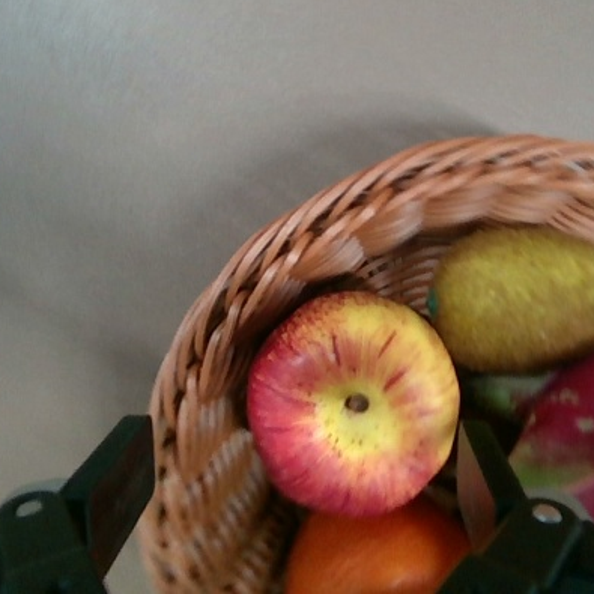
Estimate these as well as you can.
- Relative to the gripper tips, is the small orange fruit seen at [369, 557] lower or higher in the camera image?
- Lower
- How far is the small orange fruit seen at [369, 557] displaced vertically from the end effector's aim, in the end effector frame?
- Down: 4.1 cm
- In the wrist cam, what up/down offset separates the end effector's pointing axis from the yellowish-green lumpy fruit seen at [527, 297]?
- Up: 4.2 cm
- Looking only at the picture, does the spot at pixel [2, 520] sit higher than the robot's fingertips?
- No
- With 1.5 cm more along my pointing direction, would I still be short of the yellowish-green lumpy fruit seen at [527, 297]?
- Yes
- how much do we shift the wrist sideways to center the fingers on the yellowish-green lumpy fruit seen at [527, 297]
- Right: 6.9 cm
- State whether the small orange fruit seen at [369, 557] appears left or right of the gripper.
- Right
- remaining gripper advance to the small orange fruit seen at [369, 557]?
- 1.8 cm
